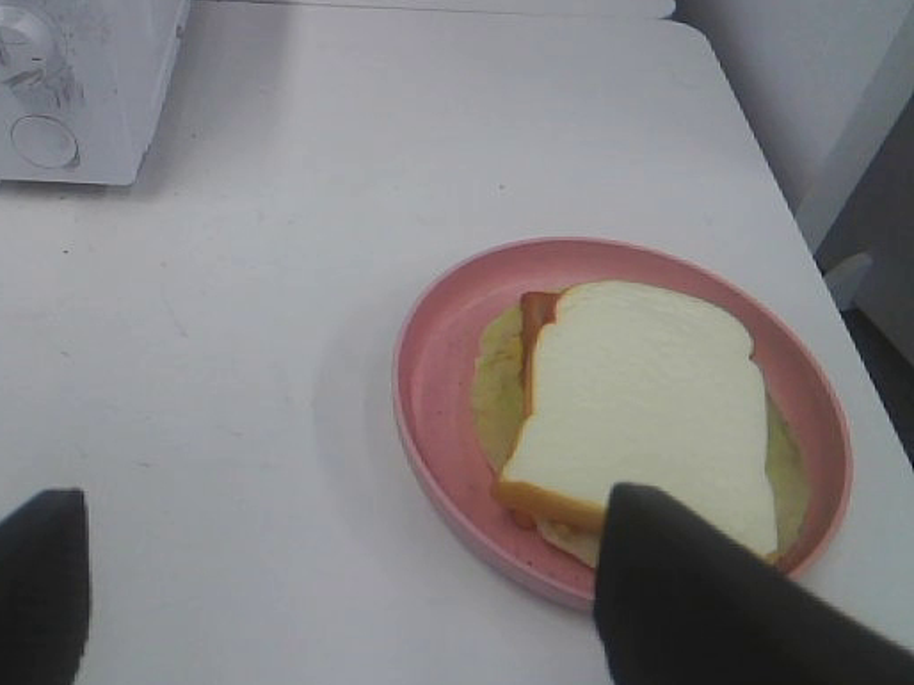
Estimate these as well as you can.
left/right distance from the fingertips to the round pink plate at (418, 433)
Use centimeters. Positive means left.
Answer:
-4.1
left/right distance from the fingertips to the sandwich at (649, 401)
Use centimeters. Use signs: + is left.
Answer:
-13.8
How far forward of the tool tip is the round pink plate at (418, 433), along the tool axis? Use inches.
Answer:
10.8
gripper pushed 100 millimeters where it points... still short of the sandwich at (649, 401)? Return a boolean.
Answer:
True
